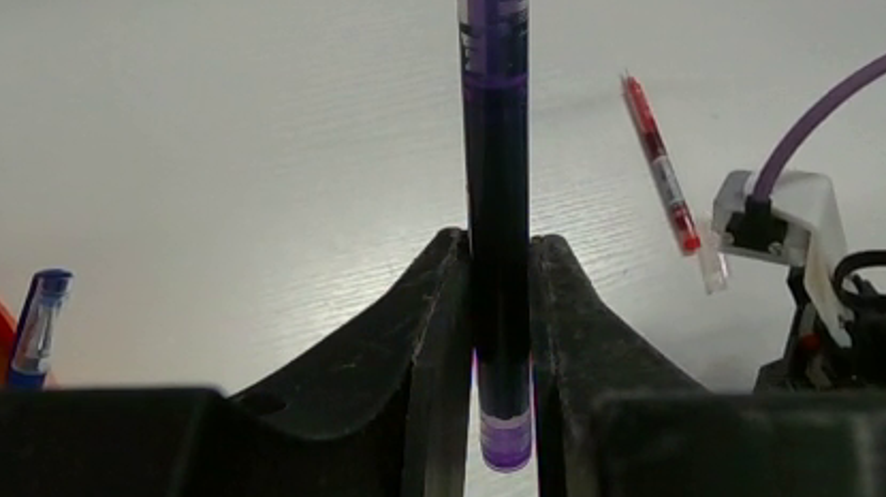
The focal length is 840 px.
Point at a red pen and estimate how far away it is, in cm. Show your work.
Position in the image: (669, 188)
Opposite edges: (625, 73), (693, 253)
Size in pixels = sqrt((693 - 625)^2 + (253 - 73)^2) = 192 px
Real size: about 12.2 cm
Distance = focal length * real size / size in pixels = 840 * 12.2 / 192 = 53.4 cm
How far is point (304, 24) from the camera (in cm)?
48.1
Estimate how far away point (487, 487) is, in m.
0.39
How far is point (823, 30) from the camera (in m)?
0.60
